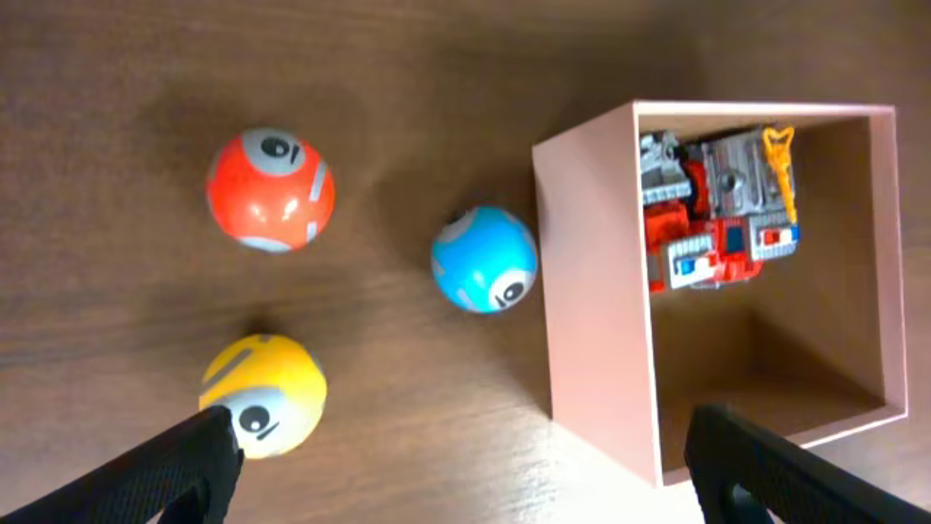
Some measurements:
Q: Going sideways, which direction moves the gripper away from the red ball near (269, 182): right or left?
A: Right.
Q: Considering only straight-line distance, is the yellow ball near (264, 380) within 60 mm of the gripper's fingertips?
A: No.
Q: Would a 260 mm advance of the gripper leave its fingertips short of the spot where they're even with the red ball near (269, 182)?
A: No.
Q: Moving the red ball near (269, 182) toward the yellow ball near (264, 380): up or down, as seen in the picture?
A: Down.
